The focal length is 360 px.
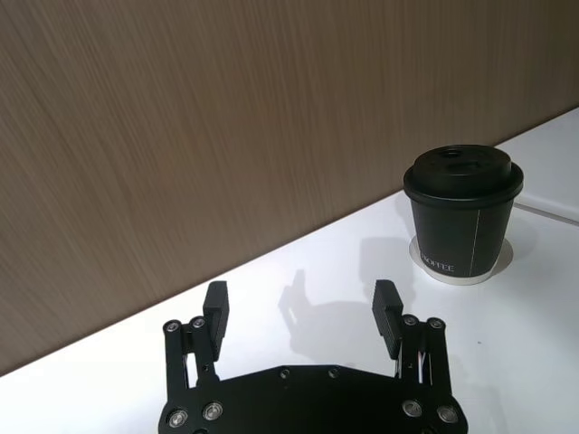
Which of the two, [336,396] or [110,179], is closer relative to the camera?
[336,396]

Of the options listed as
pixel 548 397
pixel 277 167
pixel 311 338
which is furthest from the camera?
pixel 277 167

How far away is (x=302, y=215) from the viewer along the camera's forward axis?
1.411ft

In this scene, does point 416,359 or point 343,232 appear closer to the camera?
point 416,359

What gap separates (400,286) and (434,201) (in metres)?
0.096

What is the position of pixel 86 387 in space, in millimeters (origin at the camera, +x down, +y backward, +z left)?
(143, -298, 171)

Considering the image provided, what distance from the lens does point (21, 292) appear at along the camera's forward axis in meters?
0.316

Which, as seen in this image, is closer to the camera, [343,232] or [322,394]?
[322,394]

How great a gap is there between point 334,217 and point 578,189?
0.280 m

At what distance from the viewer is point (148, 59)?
0.295 metres

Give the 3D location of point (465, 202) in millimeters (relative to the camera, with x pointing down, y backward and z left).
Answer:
(-12, -260, -130)

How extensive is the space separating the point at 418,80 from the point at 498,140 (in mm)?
210

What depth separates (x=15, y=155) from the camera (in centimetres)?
27.7

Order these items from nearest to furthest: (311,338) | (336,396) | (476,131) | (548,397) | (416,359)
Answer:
(336,396)
(416,359)
(548,397)
(311,338)
(476,131)

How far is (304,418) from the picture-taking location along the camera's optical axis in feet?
0.337

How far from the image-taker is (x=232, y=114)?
346 mm

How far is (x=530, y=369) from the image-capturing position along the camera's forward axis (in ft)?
0.779

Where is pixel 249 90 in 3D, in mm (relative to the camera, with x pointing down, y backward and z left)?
(-124, -344, 38)

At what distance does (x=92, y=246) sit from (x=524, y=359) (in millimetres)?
364

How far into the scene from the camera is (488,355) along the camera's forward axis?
0.826ft

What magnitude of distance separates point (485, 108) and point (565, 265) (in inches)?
11.22

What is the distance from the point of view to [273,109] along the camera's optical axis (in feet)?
1.191

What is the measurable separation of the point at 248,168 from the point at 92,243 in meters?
0.166
